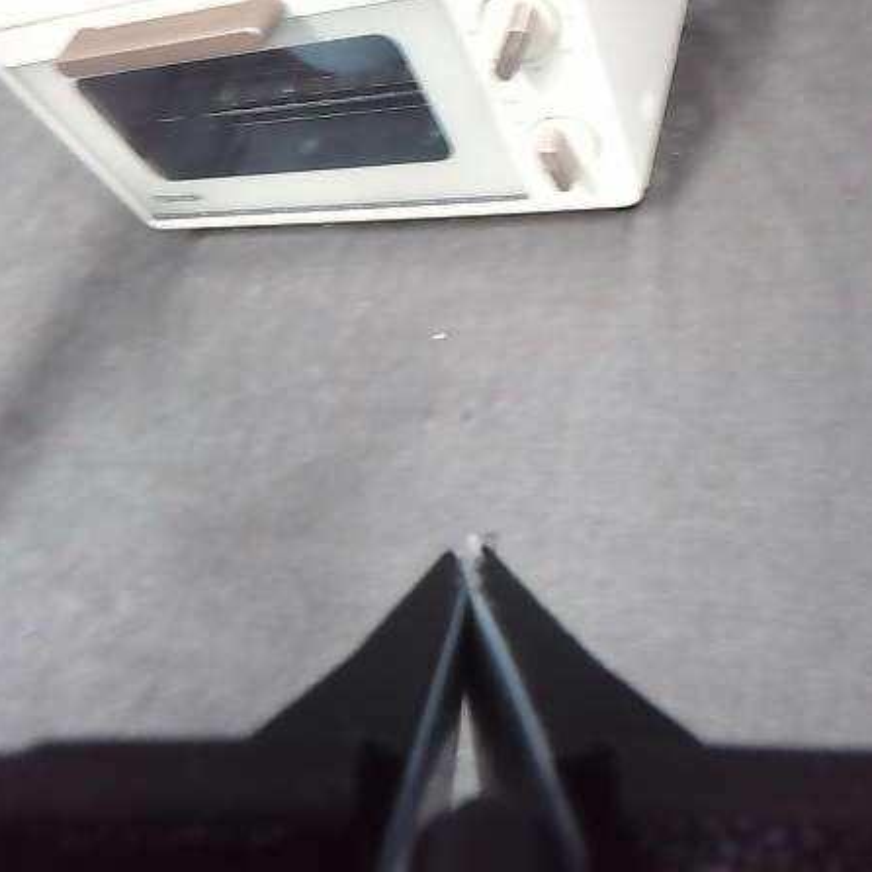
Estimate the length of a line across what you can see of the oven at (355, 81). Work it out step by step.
Real span ≈ 39.4 cm
Edges: (0, 81), (671, 81)
Span in pixels = 671 − 0 = 671 px
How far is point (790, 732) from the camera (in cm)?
35.9
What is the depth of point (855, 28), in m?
0.530
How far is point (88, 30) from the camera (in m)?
0.466
